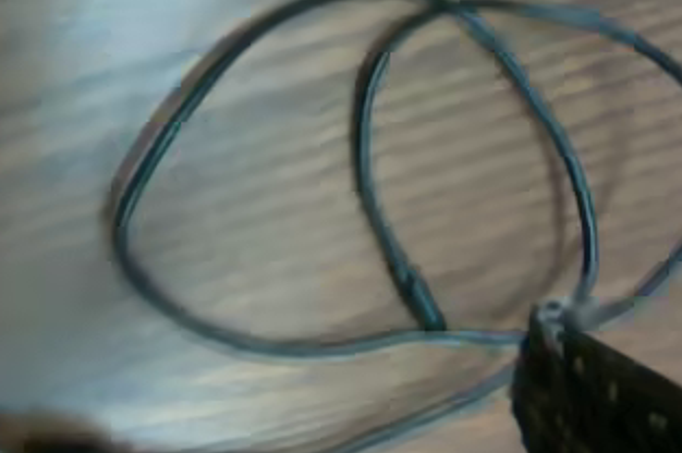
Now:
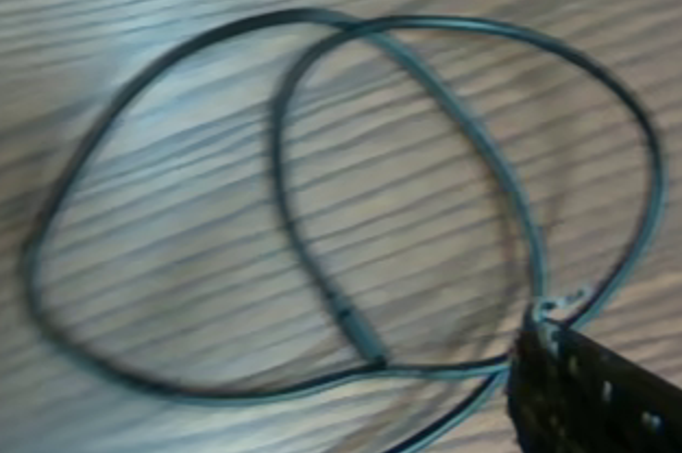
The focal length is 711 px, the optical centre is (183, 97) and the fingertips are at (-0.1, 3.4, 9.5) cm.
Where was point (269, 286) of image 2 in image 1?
[338, 247]
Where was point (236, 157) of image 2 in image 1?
[320, 120]
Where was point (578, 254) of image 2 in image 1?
[618, 242]
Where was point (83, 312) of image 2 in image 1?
[161, 261]
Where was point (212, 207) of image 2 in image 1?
[292, 167]
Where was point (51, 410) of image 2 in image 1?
[119, 351]
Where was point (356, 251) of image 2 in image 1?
[422, 221]
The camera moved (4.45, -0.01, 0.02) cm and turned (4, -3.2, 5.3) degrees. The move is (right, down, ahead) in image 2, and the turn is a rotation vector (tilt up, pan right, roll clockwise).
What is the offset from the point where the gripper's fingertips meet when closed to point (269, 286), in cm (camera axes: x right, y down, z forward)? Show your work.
Same point in image 1: (338, 247)
Lens distortion: small
Corrected for the turn = (338, 247) rotated by (-4, 3.2, -5.3) degrees = (399, 285)
Parallax in x = 399 - 269 = 130 px
Pixels from centre = 399 - 183 = 216 px
Depth = (focal length * move right - pixels from centre * move ahead) / parallax = (711 * 4.45 - 216 * 0.02) / 130 = (3163.95 - 4.32) / 130 = 3159.63 / 130 = 24.3 cm
Right of the camera = (x - centre x) * depth / focal length = (269 - 183) * 24.3 / 711 = 2.9 cm
Down from the camera = (y - centre y) * depth / focal length = (286 - 97) * 24.3 / 711 = 6.5 cm
Offset = (right, down, depth) - fingertips = (2.9, 6.5, 24.3) - (-0.1, 3.4, 9.5) = (3.0, 3.1, 14.8) cm
Would the fingertips close on that exact spot? no
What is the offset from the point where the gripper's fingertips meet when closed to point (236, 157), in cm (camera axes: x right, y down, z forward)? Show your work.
Same point in image 1: (320, 120)
Lens distortion: small
Corrected for the turn = (320, 120) rotated by (-4, 3.2, -5.3) degrees = (366, 156)
Parallax in x = 366 - 236 = 130 px
Pixels from centre = 366 - 183 = 183 px
Depth = (focal length * move right - pixels from centre * move ahead) / parallax = (711 * 4.45 - 183 * 0.02) / 130 = (3163.95 - 3.66) / 130 = 3160.29 / 130 = 24.3 cm
Right of the camera = (x - centre x) * depth / focal length = (236 - 183) * 24.3 / 711 = 1.8 cm
Down from the camera = (y - centre y) * depth / focal length = (157 - 97) * 24.3 / 711 = 2.1 cm
Offset = (right, down, depth) - fingertips = (1.8, 2.1, 24.3) - (-0.1, 3.4, 9.5) = (1.9, -1.3, 14.8) cm
Would the fingertips close on that exact spot? no
